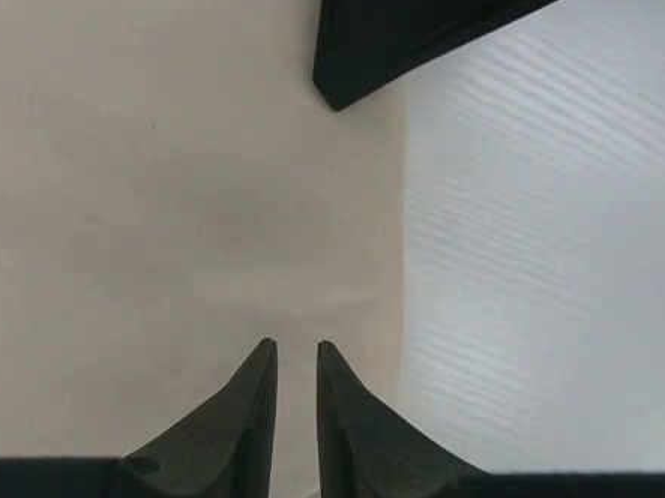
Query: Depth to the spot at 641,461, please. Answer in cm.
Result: Depth: 25.0 cm.
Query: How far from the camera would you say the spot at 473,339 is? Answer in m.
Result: Roughly 0.242 m from the viewpoint.
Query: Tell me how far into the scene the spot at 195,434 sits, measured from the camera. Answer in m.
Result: Somewhere near 0.087 m.
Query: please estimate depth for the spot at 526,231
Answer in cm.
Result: The camera is 23.5 cm from the spot at 526,231.
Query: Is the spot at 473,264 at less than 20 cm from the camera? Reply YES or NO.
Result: NO.
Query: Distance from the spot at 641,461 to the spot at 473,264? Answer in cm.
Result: Approximately 11.3 cm.
